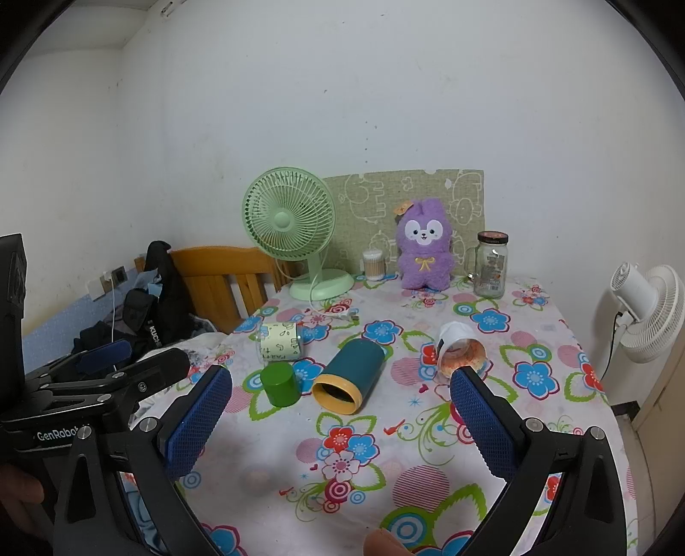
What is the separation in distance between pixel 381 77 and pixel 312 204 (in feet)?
1.341

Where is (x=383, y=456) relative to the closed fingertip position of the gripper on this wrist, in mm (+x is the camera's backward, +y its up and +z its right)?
(-123, -148, 47)

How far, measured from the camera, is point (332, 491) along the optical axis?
0.718ft

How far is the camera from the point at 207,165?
0.768 m

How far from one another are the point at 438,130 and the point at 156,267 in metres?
1.135

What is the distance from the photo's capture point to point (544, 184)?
490 mm

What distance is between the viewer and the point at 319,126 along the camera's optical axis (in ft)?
2.028

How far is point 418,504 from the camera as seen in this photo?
0.189m

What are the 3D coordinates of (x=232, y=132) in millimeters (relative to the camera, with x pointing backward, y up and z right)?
(-689, 521, -351)

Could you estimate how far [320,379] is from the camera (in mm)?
317

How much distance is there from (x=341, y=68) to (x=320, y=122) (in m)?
0.178

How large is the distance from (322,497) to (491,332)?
15.19 inches

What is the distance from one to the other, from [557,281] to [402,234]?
49.6cm

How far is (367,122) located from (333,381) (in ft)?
2.031

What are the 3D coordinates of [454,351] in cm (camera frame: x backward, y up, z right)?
(-39.5, -9.5, 18.5)

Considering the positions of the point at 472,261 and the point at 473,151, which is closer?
the point at 473,151

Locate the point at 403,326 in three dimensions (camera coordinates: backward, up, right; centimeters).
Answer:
(-48.9, -6.5, 11.9)

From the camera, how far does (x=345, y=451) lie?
26.7 centimetres

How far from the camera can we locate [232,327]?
1.017 m

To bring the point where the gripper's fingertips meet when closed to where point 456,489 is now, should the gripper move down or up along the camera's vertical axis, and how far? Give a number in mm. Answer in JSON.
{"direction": "down", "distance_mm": 164}

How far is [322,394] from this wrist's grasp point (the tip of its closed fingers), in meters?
0.233

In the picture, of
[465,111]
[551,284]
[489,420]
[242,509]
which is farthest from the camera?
[551,284]

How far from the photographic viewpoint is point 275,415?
33.1cm

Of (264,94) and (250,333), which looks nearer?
(250,333)

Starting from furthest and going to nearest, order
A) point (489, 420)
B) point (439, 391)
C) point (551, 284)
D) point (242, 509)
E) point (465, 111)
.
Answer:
point (551, 284) > point (465, 111) > point (439, 391) > point (242, 509) > point (489, 420)

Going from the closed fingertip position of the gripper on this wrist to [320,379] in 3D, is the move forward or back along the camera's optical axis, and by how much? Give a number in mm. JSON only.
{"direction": "forward", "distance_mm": 187}

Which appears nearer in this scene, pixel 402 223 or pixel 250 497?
pixel 250 497
